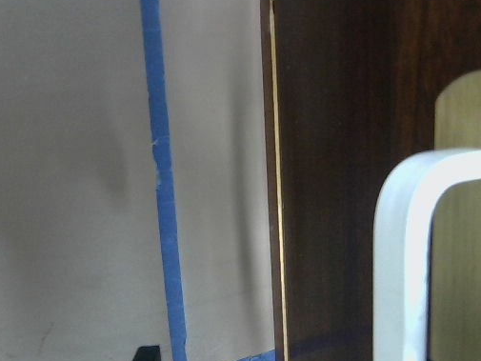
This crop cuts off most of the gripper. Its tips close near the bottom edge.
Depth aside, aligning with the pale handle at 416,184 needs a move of 37 mm right and 66 mm up.
